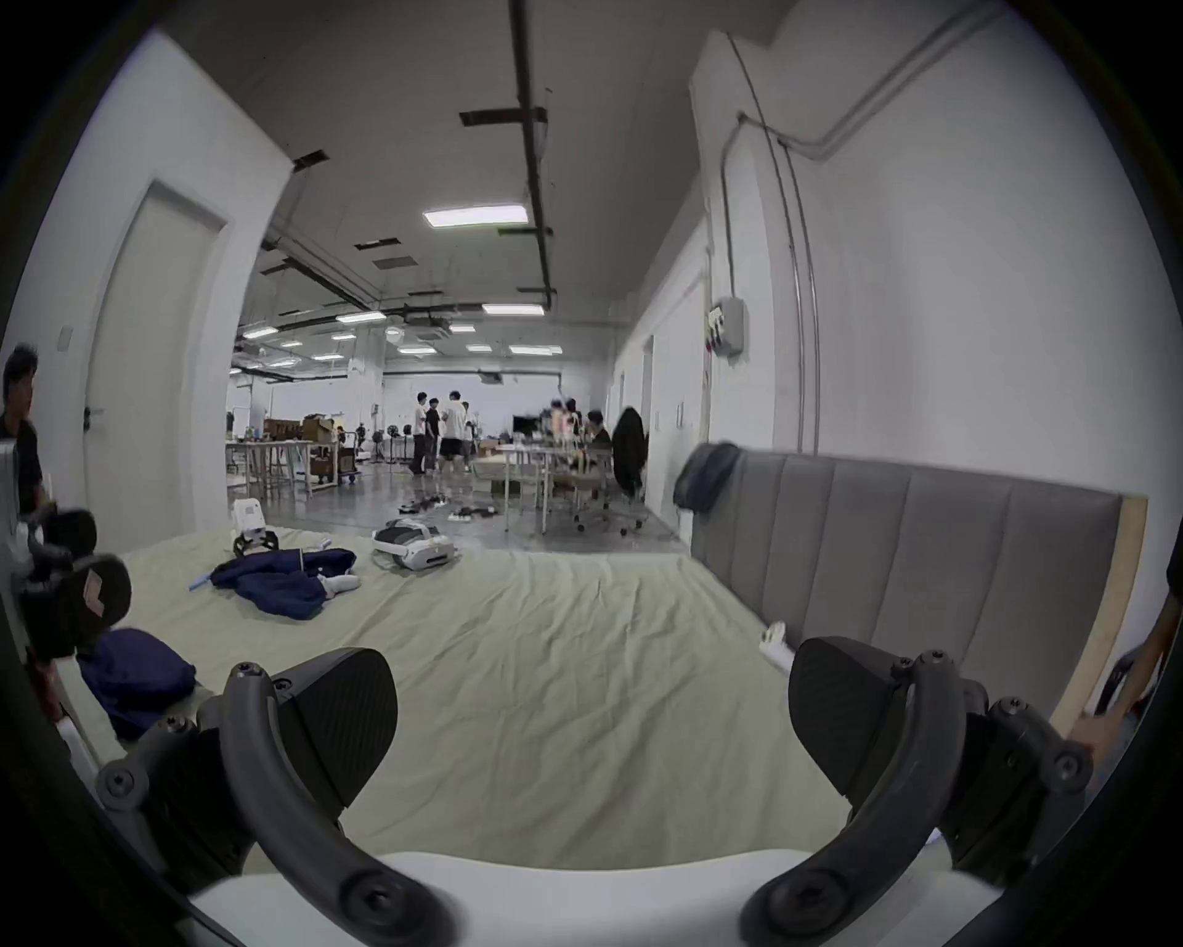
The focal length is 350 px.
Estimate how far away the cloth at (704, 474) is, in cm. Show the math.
Physical span ≈ 22.1 cm
Endpoints: (686, 508), (722, 442)
Apparent span = √((722 - 686)² + (508 - 442)²) = 75 px
Distance = focal length × physical span / apparent span = 350 × 22.1 / 75 = 103.1 cm
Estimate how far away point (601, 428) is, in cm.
533.4
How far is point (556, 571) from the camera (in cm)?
97.8
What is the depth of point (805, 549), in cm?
56.3
